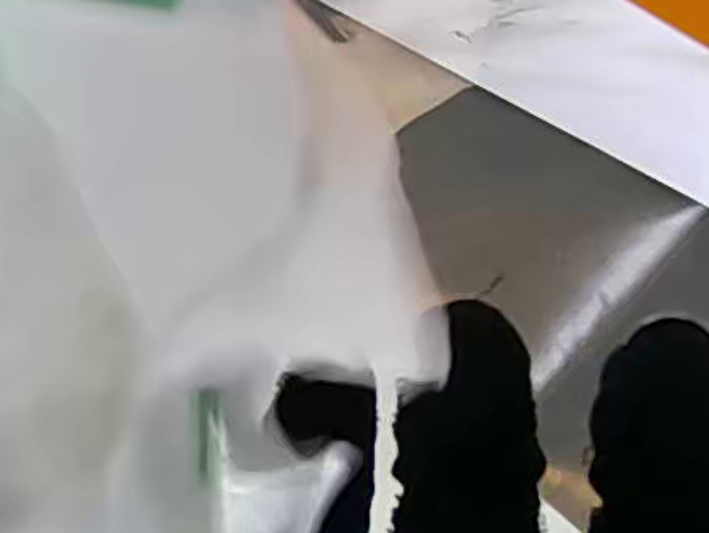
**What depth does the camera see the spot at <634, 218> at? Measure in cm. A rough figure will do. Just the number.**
51

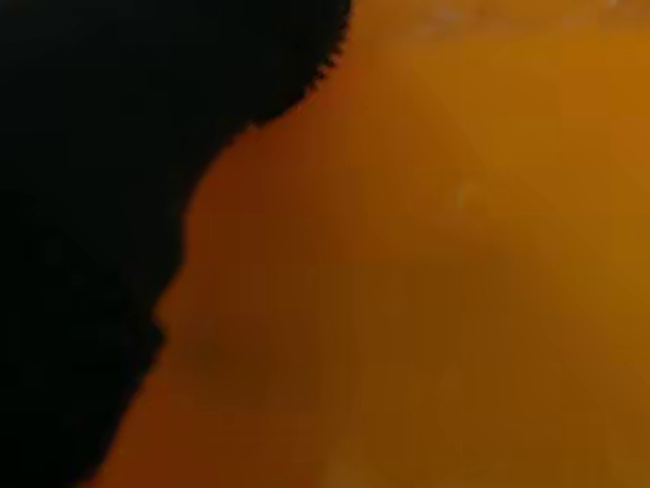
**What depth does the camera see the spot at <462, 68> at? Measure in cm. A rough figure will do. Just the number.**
10

